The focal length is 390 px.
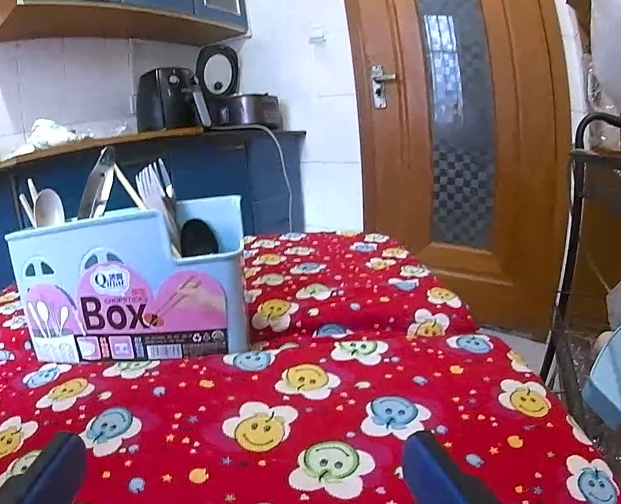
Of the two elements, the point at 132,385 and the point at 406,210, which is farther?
the point at 406,210

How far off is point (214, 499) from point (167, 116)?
4.392 feet

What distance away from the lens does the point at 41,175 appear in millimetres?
689

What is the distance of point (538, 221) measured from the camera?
1300 mm

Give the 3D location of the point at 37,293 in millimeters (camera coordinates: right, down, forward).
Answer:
(-208, 24, 240)

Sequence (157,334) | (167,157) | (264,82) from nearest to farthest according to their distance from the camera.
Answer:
(157,334)
(167,157)
(264,82)

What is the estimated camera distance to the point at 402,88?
1.406 meters

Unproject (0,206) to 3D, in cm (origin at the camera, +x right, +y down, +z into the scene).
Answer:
(-63.2, -13.1, 60.8)

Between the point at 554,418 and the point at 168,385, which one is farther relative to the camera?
the point at 168,385

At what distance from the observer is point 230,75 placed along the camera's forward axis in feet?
5.462

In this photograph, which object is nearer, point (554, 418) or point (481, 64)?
point (554, 418)

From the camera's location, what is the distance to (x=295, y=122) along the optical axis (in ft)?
5.499

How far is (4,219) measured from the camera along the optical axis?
62.0 cm

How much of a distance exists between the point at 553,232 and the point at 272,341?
1.387 m

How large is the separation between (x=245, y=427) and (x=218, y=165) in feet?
3.769

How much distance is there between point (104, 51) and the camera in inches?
49.72

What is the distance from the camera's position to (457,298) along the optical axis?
350 mm

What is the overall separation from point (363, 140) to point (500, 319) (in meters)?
0.920

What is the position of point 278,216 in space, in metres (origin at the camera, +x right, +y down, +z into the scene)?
(-0.130, -0.148, 1.582)

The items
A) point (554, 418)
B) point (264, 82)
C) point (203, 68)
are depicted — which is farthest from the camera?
point (264, 82)

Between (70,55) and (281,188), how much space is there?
3.383ft

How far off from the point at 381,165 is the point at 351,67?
1.440ft

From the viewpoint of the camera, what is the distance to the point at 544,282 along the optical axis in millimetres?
1336
